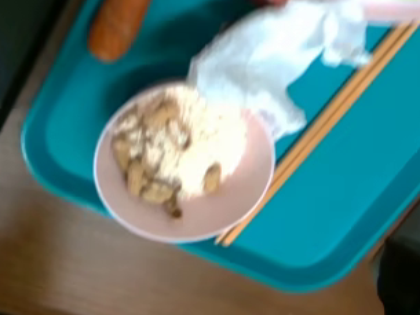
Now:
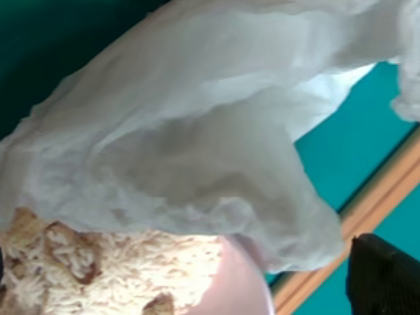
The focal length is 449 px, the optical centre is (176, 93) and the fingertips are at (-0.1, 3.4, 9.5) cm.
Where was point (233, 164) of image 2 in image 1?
[263, 81]
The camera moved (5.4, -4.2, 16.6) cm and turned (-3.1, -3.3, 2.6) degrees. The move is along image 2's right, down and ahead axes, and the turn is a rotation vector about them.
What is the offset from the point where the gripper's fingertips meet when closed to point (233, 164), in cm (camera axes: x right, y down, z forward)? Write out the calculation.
Same point in image 1: (263, 81)
Lens distortion: small
Corrected for the turn = (263, 81) rotated by (3.1, 3.3, -2.6) degrees = (289, 52)
Shift in y = 52 - 164 = -112 px
Pixels from centre = 52 - 93 = -41 px
Depth = (focal length * move down - pixels from centre * move ahead) / shift = (449 * (-4.2) - (-41) * 16.6) / (-112) = (-1885.8 - (-680.6)) / (-112) = -1205.2 / (-112) = 10.8 cm
Right of the camera = (x - centre x) * depth / focal length = (233 - 176) * 10.8 / 449 = 1.4 cm
Down from the camera = (y - centre y) * depth / focal length = (164 - 93) * 10.8 / 449 = 1.7 cm
From the fingertips = (right, down, depth) - fingertips = (1.4, 1.7, 10.8) - (-0.1, 3.4, 9.5) = (1.5, -1.7, 1.3) cm
Between the fingers? no
